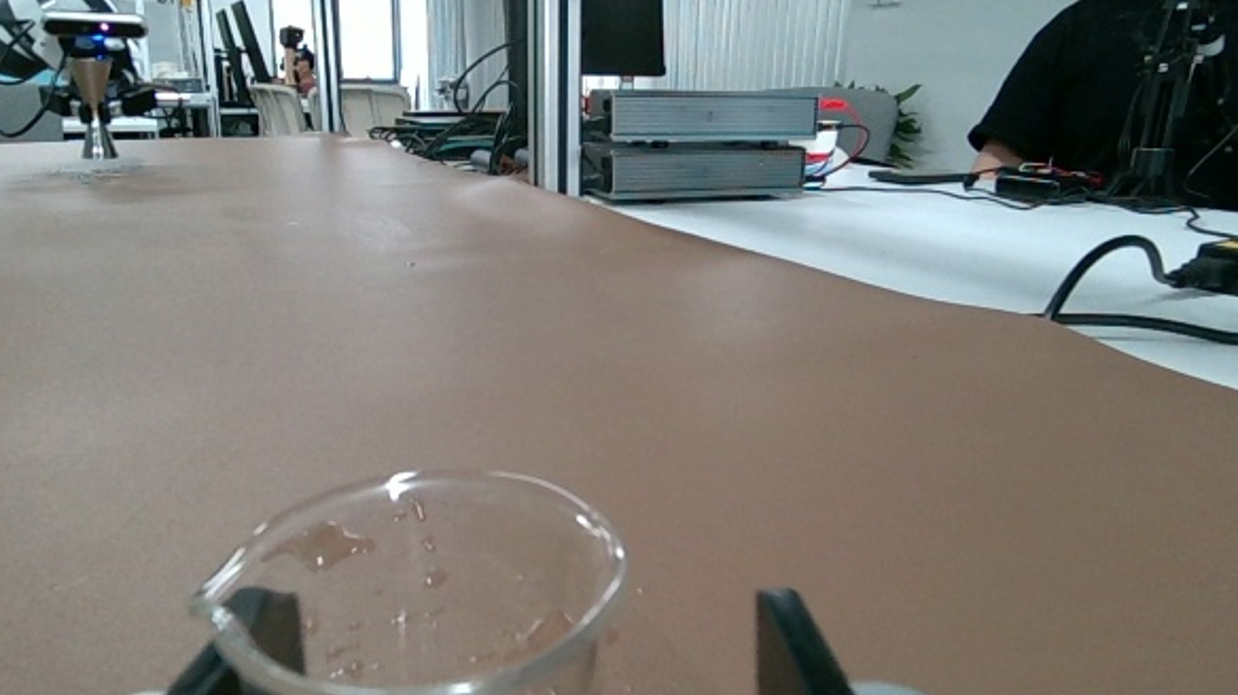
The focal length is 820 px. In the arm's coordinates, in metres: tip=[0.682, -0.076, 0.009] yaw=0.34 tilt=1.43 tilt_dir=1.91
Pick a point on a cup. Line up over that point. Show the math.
Cup: pixel (418, 630)
Spot straight below the gripper: (527, 653)
Gap right in the picture ≈ -0.021 m
Gap up in the picture ≈ -0.003 m
Picture right, in the arm's axes = (cos(yaw), sin(yaw)) = (cos(0.34), sin(0.34)) = (0.943, 0.333)
Picture up, in the arm's axes = (-sin(yaw), cos(yaw)) = (-0.333, 0.943)
Move = gap right · picture right + gap up · picture up = -0.021 · (0.943, 0.333) + (-0.003) · (-0.333, 0.943) = (-0.019, -0.010) m
Target = tip + move = (0.682, -0.076) + (-0.019, -0.010) = (0.663, -0.086) m
Distance to move = √((-0.019)² + (-0.010)²) = 0.021 m
Lined up before the move (within 0.02 m)? 0.021 ≥ 0.02, so no
